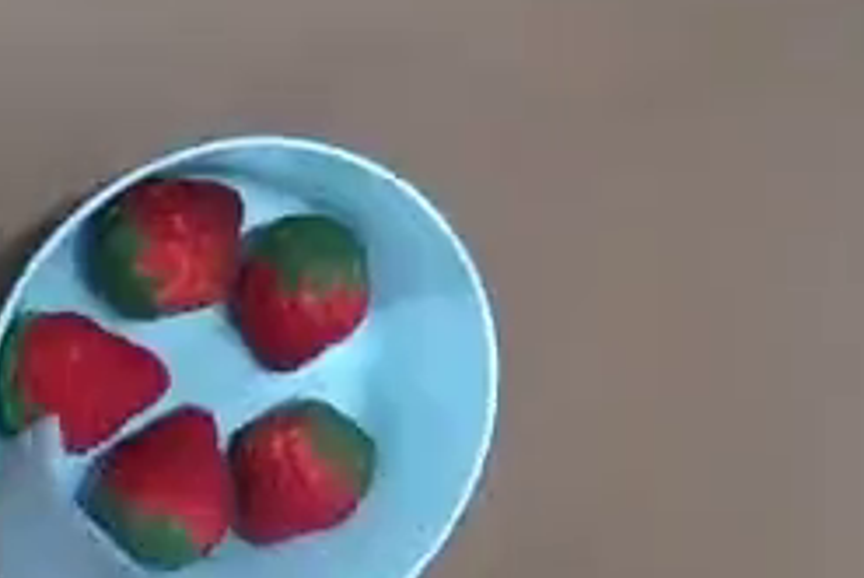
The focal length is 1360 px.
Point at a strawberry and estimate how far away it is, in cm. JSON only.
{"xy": [302, 464], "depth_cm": 31.9}
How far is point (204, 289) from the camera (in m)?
0.30
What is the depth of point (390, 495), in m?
0.33
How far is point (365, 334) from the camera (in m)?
0.34
